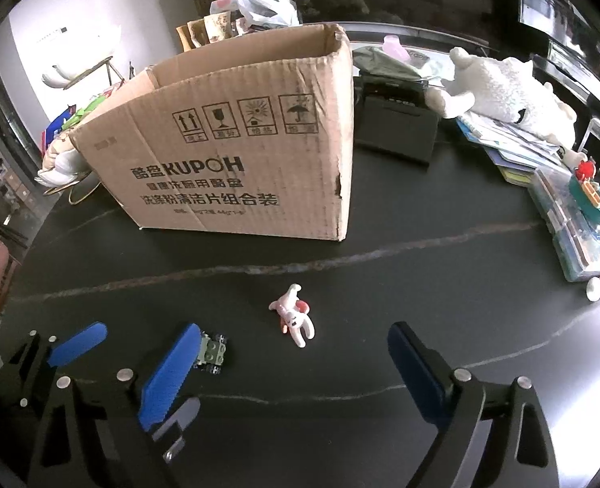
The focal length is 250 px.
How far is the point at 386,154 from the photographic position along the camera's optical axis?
268mm

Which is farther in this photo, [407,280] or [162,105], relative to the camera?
[407,280]

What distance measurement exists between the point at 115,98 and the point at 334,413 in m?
0.347

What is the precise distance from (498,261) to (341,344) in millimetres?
165

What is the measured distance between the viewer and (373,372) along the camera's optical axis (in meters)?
0.148

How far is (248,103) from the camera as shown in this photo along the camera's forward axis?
10.8 centimetres

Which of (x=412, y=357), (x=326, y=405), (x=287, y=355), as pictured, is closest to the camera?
(x=412, y=357)

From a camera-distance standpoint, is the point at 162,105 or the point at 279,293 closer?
the point at 162,105

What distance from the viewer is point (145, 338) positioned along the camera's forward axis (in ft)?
0.588

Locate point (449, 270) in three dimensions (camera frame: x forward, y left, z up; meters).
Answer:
(0.180, -0.125, -0.022)

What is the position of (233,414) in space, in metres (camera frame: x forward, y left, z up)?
(0.141, 0.047, -0.120)

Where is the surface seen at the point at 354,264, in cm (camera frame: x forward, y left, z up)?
(19.6, -4.4, -1.6)

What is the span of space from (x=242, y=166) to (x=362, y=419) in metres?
0.182

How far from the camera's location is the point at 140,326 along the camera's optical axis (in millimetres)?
187

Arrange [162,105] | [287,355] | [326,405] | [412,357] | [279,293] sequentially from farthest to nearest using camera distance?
[279,293] → [287,355] → [326,405] → [162,105] → [412,357]

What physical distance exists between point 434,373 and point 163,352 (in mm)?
101

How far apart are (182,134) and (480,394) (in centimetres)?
19.0

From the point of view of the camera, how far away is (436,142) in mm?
276

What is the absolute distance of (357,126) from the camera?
276mm

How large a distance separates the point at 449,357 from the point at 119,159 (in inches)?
11.62

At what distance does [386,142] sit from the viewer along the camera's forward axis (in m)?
0.264

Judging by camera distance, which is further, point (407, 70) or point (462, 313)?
point (407, 70)

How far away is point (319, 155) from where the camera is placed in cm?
13.2
